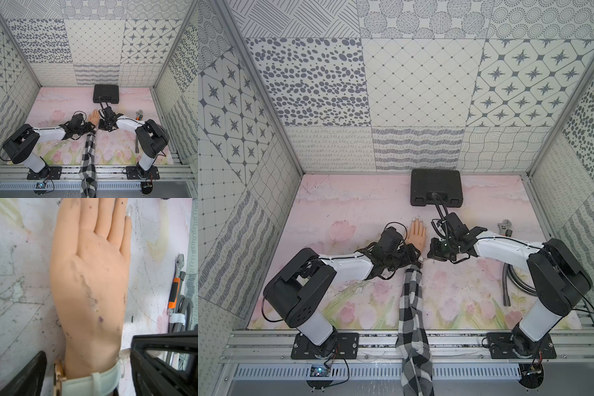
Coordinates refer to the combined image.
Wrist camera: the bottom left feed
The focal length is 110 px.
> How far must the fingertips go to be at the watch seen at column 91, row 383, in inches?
Approximately 0.7 inches.
